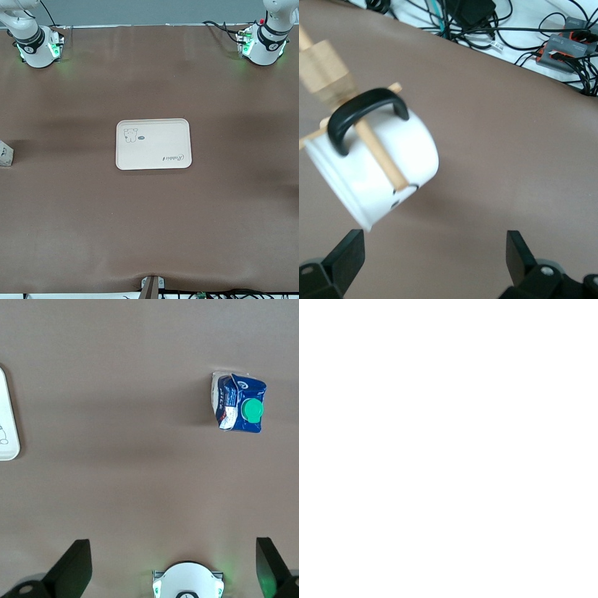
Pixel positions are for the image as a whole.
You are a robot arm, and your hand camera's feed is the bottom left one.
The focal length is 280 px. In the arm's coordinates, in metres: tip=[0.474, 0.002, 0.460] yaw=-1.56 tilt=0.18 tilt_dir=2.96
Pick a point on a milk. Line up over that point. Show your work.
Milk: at (239, 404)
Where the gripper would land: (191, 406)
Gap right in the picture ≈ 0.074 m
Gap up in the picture ≈ 0.036 m
Picture right, in the arm's axes = (cos(yaw), sin(yaw)) = (cos(-1.56), sin(-1.56)) = (0.011, -1.000)
Picture up, in the arm's axes = (-sin(yaw), cos(yaw)) = (1.000, 0.011)
Move = gap right × picture right + gap up × picture up = 0.074 × (0.011, -1.000) + 0.036 × (1.000, 0.011) = (0.037, -0.074) m
New position = tip + move = (0.474, 0.002) + (0.037, -0.074) = (0.511, -0.072) m
Distance to move = √(0.037² + (-0.074)²) = 0.083 m
Lined up before the move (within 0.02 m)? 0.083 ≥ 0.02, so no
